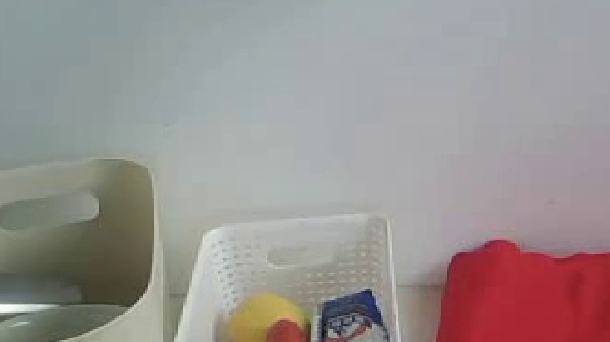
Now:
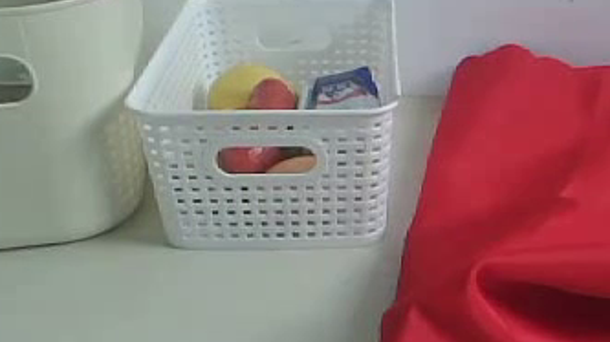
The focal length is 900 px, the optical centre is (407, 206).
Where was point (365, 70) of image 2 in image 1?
[368, 293]
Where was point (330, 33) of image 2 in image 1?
[333, 250]
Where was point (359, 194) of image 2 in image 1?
out of view
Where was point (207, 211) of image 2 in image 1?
out of view
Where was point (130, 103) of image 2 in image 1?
out of view
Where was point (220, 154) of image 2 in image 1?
out of view
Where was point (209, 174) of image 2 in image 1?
out of view
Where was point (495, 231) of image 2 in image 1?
out of view
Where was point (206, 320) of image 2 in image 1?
out of view
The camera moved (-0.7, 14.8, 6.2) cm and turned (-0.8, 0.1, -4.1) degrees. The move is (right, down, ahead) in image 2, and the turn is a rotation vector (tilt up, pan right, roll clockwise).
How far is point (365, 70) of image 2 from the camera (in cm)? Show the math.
Match in image 1: (368, 293)
Lens distortion: small
Corrected for the turn = (368, 293) rotated by (0.8, -0.1, 4.1) degrees = (361, 277)
Parallax in y = 277 − 70 = 207 px
Pixels from centre = 277 − 206 = 71 px
Depth = (focal length × move down − pixels from centre × move ahead) / parallax = (900 × 14.8 − 71 × 6.2) / 207 = (13320 − 440.2) / 207 = 12879.8 / 207 = 62.2 cm
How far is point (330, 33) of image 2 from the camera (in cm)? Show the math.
Match in image 1: (333, 250)
Lens distortion: small
Corrected for the turn = (333, 250) rotated by (0.8, -0.1, 4.1) degrees = (329, 232)
Parallax in y = 232 − 33 = 199 px
Pixels from centre = 232 − 206 = 26 px
Depth = (focal length × move down − pixels from centre × move ahead) / parallax = (900 × 14.8 − 26 × 6.2) / 199 = (13320 − 161.2) / 199 = 13158.8 / 199 = 66.1 cm
